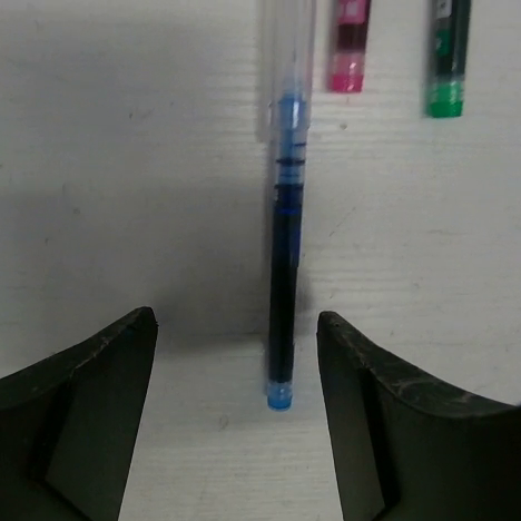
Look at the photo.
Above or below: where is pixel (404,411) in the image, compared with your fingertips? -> Below.
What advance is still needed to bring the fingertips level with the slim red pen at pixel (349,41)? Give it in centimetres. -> 5.0 cm.
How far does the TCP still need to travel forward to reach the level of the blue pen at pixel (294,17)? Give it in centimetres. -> 5.7 cm.
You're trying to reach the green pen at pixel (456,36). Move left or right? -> Right.
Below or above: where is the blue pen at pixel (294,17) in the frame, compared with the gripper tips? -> Above.
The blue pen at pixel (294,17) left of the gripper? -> No.
